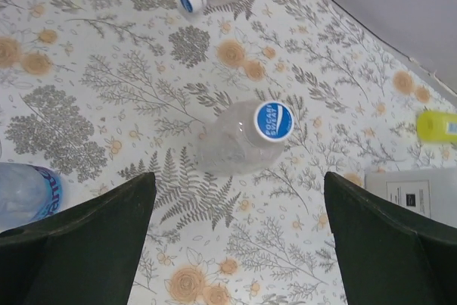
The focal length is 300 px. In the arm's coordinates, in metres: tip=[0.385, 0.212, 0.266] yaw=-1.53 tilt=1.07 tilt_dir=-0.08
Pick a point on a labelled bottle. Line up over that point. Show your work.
Labelled bottle: at (436, 126)
Going straight down, the gripper lands at: (198, 189)
Error right in the picture ≈ 0.359 m
Error up in the picture ≈ 0.097 m
Picture right, in the arm's axes = (cos(yaw), sin(yaw)) = (cos(-1.53), sin(-1.53)) = (0.041, -0.999)
Picture up, in the arm's axes = (-sin(yaw), cos(yaw)) = (0.999, 0.041)
Move = error right · picture right + error up · picture up = 0.359 · (0.041, -0.999) + 0.097 · (0.999, 0.041) = (0.112, -0.355) m
Goal = tip + move = (0.385, 0.212) + (0.112, -0.355) = (0.497, -0.143) m
Length of the move = √(0.112² + (-0.355)²) = 0.372 m
Lined up before the move (within 0.02 m)? 0.372 ≥ 0.02, so no
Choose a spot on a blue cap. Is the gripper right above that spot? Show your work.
Blue cap: at (274, 118)
Going straight down, the gripper lands at: (198, 189)
Error right in the picture ≈ 0.039 m
Error up in the picture ≈ 0.047 m
Picture right, in the arm's axes = (cos(yaw), sin(yaw)) = (cos(-1.53), sin(-1.53)) = (0.041, -0.999)
Picture up, in the arm's axes = (-sin(yaw), cos(yaw)) = (0.999, 0.041)
Move = error right · picture right + error up · picture up = 0.039 · (0.041, -0.999) + 0.047 · (0.999, 0.041) = (0.049, -0.037) m
Goal = tip + move = (0.385, 0.212) + (0.049, -0.037) = (0.434, 0.175) m
Length of the move = √(0.049² + (-0.037)²) = 0.061 m
Lined up (within 0.02 m)? 0.061 ≥ 0.02, so no
